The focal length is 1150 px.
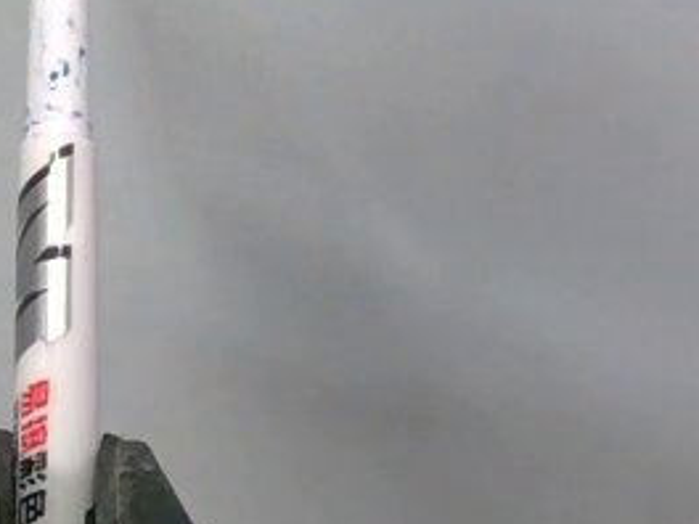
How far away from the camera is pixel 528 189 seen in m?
0.24

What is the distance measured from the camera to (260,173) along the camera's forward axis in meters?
0.23

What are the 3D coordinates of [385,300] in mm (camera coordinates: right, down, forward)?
(6, 9, 260)

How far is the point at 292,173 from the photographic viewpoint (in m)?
0.23

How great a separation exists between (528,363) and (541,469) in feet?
0.15

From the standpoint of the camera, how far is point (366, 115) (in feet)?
0.73

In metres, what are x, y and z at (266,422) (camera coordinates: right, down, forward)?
(-0.022, 0.040, 0.287)

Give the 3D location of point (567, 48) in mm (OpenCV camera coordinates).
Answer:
(37, -38, 218)

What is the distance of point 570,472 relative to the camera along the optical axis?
316 mm

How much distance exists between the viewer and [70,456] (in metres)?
0.13

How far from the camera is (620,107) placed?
9.07 inches

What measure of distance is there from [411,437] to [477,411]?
18mm

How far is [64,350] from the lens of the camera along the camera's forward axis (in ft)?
0.43

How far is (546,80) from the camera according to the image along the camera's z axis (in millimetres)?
223

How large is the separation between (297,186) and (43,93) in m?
0.09

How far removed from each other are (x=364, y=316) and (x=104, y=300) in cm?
5.8

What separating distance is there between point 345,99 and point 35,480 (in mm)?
114
